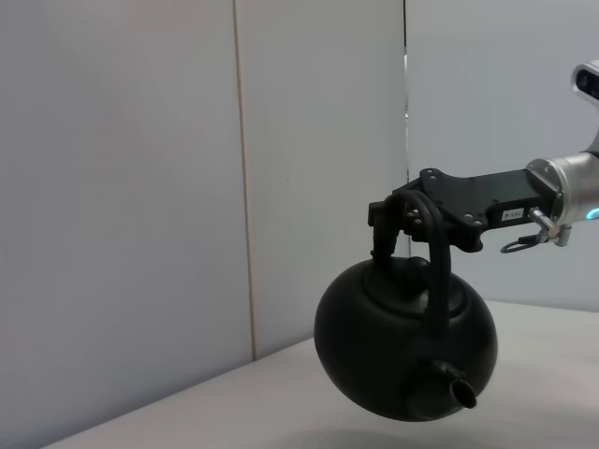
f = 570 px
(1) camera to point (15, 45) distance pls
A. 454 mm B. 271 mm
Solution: A. 454 mm
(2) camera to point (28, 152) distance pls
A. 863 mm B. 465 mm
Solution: B. 465 mm
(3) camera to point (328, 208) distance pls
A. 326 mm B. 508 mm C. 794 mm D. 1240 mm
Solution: C. 794 mm
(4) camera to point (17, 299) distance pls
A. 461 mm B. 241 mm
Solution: A. 461 mm
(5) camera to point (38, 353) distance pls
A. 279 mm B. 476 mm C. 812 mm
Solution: B. 476 mm
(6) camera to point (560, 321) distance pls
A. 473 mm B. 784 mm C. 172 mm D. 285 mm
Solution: B. 784 mm
